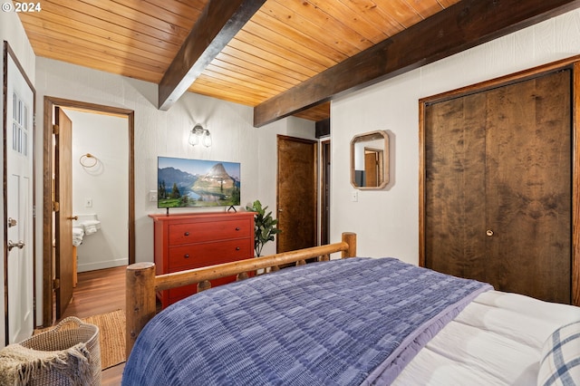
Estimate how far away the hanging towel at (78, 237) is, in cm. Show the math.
Edges: (78, 227), (78, 246)
True span ≈ 23.9 cm
Span in the image = 246 - 227 = 19 px
Focal length ≈ 270 px
Depth = focal length · true span / span in the image = 270 · 23.9 / 19 = 339.6 cm
